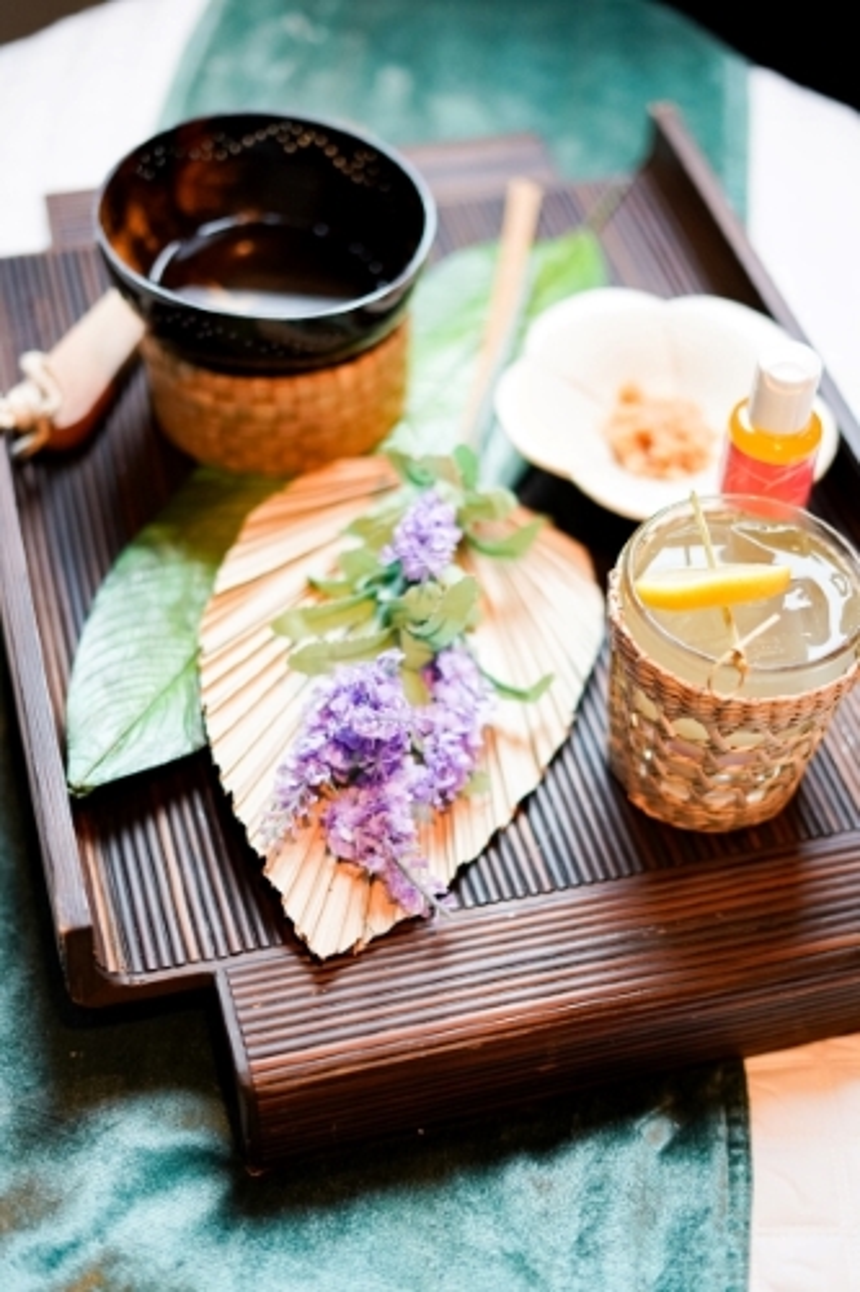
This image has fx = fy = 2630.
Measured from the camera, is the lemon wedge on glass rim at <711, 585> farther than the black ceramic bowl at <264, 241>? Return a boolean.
False

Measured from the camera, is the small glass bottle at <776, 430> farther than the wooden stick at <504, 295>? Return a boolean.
False

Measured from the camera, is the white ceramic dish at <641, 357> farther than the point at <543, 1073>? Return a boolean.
True

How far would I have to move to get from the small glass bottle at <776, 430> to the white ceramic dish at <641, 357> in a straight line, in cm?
Approx. 12.9 cm

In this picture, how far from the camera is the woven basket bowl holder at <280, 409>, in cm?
Approx. 100.5 cm

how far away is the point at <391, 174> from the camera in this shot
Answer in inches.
Approx. 41.3 in

